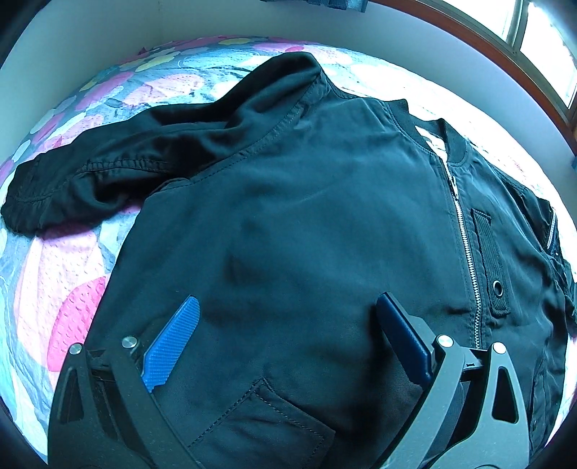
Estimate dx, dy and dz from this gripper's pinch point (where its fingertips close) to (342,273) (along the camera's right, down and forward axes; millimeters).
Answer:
(31, -13, -7)

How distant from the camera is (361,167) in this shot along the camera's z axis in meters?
0.179

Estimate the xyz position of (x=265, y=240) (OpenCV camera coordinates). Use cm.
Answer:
(-1.3, 0.3, 12.8)

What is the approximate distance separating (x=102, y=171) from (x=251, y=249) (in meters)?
0.128

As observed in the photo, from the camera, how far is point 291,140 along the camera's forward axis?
176mm

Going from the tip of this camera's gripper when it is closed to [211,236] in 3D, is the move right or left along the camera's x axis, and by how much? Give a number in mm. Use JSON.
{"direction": "left", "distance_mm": 44}

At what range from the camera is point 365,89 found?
0.943 ft

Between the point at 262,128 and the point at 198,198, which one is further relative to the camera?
the point at 262,128

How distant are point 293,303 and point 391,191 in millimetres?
122

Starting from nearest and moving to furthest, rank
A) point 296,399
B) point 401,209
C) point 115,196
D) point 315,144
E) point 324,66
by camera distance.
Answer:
1. point 296,399
2. point 115,196
3. point 401,209
4. point 315,144
5. point 324,66

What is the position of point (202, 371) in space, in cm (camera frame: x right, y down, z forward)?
(-4.1, 6.4, 8.6)

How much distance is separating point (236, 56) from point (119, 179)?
0.381 metres

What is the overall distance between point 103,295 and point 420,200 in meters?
0.242

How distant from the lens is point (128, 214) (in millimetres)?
131

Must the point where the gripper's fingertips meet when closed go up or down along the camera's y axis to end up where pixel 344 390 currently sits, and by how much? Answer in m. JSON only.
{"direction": "down", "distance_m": 0.041}

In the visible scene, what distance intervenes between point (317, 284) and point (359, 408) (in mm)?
72

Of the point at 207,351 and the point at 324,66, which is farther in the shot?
the point at 324,66

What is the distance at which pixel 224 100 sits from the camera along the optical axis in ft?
0.554

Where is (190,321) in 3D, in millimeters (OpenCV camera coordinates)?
(-46, 41, 92)

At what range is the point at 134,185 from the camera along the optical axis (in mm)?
129

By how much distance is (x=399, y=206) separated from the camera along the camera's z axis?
160 millimetres

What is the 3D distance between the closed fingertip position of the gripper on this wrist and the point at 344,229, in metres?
0.054

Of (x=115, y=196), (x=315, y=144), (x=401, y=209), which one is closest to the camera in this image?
(x=115, y=196)

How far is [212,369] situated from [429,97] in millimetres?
516

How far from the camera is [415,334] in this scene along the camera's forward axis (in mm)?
72

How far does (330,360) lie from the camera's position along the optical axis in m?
0.096

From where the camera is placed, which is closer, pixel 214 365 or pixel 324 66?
pixel 214 365
